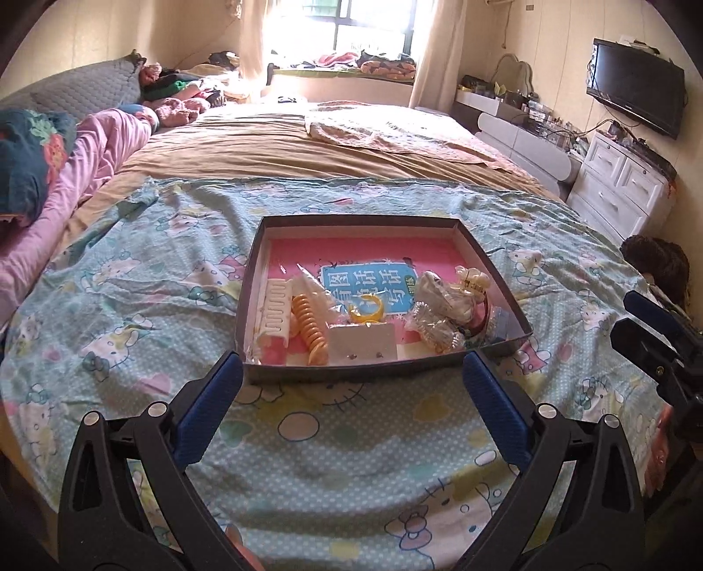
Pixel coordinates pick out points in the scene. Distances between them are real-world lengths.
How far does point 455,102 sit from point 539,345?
9.379ft

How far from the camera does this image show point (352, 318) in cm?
28.0

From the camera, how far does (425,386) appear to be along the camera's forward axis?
238 mm

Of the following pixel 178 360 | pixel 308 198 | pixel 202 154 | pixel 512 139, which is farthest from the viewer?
pixel 512 139

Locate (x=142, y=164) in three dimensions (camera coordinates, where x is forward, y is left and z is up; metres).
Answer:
(0.630, 0.685, 0.380)

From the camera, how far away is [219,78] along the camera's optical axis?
60.58 inches

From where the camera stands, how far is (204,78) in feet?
4.506

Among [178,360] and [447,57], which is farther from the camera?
[447,57]

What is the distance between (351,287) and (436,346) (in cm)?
12.2

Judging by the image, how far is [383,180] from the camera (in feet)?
1.855

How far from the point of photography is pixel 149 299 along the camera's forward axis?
27.6 centimetres

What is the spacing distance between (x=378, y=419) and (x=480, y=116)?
2.566 meters

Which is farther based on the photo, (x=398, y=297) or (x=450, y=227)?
(x=450, y=227)

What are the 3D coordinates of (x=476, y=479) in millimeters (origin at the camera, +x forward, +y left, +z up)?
(161, -104, -165)

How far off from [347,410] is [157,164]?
864 mm

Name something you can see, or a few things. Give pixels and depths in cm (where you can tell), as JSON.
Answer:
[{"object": "orange spiral hair tie", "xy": [311, 330]}, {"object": "cartoon-cat print bedspread", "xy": [132, 281], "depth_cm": 29.6}, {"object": "shallow dark box", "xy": [360, 221], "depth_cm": 38.6}, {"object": "cream comb clip", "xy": [276, 313], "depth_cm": 24.1}, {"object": "white earring card", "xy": [363, 344], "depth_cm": 24.1}, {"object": "wall TV", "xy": [632, 84]}]

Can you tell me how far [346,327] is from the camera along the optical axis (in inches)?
9.58

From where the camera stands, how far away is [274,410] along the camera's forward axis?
0.205 meters
